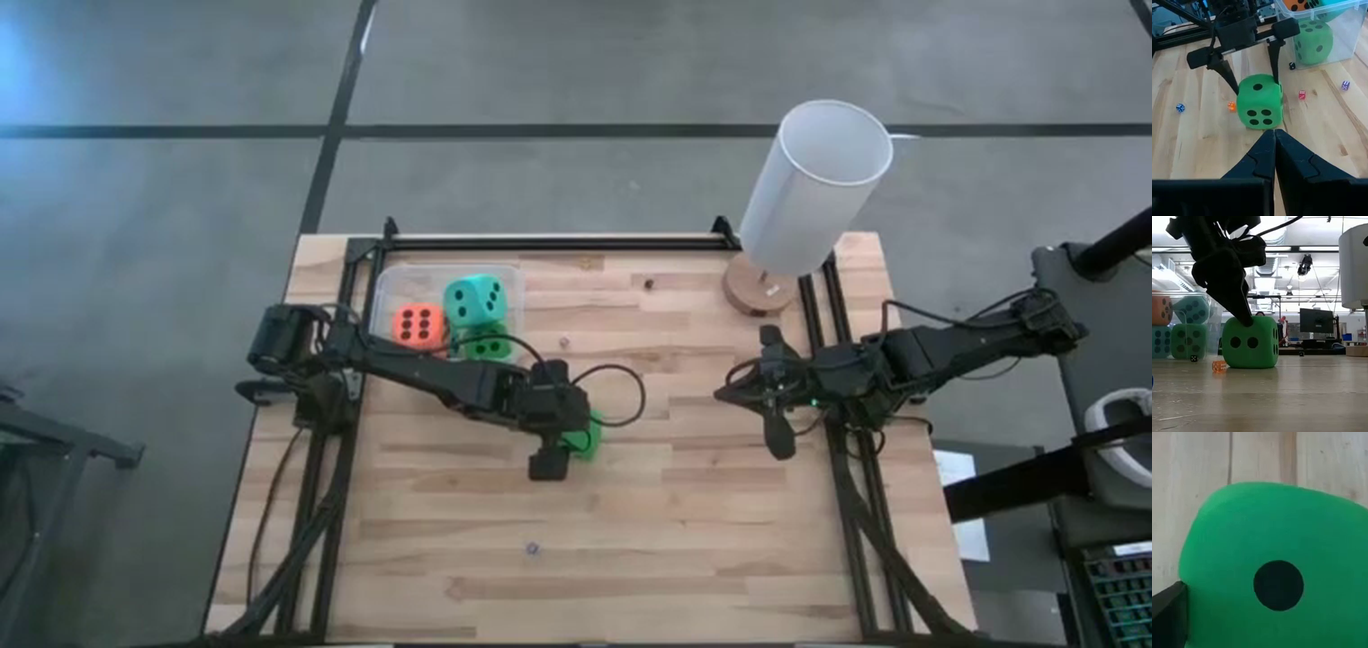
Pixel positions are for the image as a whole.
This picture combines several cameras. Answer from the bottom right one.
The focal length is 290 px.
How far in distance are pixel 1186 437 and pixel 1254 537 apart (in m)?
0.129

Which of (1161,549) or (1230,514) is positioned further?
(1161,549)

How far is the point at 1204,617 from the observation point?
0.321ft

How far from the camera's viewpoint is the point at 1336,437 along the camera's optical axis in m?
0.188

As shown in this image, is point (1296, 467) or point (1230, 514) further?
point (1296, 467)

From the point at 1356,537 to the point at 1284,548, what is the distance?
25mm

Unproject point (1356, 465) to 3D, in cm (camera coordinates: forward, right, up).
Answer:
(18.3, 6.1, 4.8)

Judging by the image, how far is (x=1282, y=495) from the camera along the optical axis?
103 millimetres

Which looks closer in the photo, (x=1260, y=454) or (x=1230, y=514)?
(x=1230, y=514)

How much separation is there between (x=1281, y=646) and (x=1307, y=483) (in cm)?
11.6

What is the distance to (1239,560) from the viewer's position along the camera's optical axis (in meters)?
0.099

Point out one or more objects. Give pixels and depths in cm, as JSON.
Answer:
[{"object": "green die", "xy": [1287, 588], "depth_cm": 9.7}]

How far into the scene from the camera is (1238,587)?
0.322 ft

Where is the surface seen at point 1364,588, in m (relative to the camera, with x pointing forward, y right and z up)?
(0.097, 0.035, -0.016)

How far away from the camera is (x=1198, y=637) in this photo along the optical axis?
0.098 metres

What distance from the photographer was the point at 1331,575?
97mm

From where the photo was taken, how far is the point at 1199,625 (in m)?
0.098

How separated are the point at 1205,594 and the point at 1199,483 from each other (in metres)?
0.110
